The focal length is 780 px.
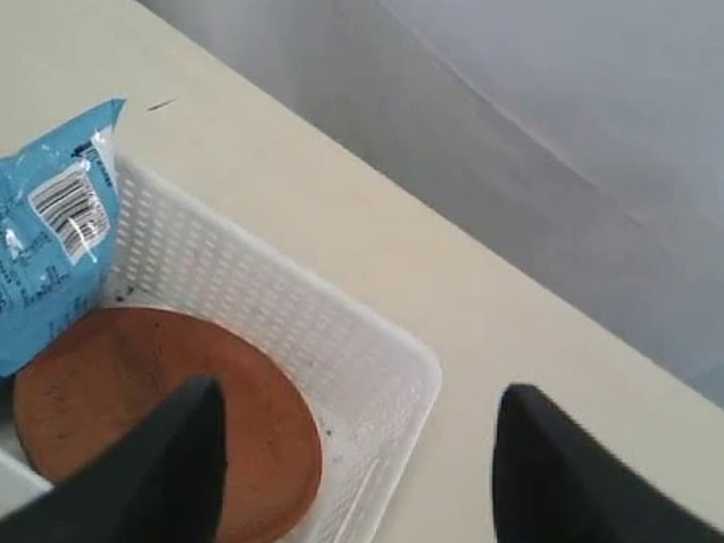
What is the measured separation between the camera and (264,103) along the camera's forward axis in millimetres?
574

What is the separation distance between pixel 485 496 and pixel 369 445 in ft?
0.28

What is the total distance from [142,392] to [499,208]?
24.24 inches

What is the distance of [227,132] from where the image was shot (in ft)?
1.79

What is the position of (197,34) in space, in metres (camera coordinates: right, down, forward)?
(-0.207, -0.299, 0.971)

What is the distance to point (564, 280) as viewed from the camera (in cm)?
93.8

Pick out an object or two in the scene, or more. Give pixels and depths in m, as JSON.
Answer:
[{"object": "basket", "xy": [250, 296], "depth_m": 0.409}, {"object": "brown plate", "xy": [129, 380], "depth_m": 0.386}]

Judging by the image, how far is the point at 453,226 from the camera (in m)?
0.57

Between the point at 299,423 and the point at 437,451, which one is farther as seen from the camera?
the point at 437,451

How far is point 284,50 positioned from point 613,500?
0.89 m

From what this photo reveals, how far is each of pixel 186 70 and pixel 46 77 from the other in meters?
0.10

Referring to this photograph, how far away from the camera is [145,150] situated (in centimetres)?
51.1

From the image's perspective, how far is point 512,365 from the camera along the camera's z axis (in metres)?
0.52

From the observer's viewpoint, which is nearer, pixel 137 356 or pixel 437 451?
pixel 137 356

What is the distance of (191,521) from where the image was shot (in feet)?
0.32

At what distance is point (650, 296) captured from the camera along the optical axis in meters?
0.89

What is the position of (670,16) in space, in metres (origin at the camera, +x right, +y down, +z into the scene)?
(0.270, -0.224, 0.690)

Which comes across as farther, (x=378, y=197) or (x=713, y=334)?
(x=713, y=334)
